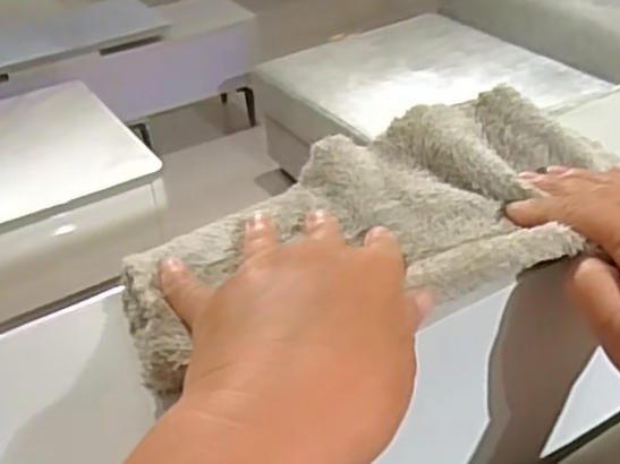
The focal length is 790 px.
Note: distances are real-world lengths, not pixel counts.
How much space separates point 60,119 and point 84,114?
0.204 feet

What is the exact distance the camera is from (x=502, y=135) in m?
0.408

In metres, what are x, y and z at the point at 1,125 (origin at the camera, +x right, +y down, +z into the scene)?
(-0.798, -0.277, 2.058)

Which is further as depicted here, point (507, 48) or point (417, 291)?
point (507, 48)

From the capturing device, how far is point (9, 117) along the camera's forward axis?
207.5cm

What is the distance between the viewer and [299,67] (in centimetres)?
234.6

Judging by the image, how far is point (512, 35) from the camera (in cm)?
255.6

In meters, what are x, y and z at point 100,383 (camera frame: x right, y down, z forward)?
(-0.083, 0.060, 0.315)

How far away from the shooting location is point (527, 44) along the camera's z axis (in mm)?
2514

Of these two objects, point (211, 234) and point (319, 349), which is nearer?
point (319, 349)

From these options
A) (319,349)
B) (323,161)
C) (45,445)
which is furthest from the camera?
(323,161)

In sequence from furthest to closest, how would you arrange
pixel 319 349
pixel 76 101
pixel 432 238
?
pixel 76 101 → pixel 432 238 → pixel 319 349

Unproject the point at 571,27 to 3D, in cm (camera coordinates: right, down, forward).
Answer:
(81.6, -63.7, 244.9)

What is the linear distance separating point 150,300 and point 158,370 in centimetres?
3.4

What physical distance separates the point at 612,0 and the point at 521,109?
7.446 feet

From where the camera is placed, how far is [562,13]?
2453mm

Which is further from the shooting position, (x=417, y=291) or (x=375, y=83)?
(x=375, y=83)

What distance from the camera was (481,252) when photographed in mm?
319

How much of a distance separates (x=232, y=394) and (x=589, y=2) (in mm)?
2475

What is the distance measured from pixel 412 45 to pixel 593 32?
0.561m

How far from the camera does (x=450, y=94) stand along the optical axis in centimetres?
214.9

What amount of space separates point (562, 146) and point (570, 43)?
2247 mm

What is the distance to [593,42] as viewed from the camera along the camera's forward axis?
2.424m
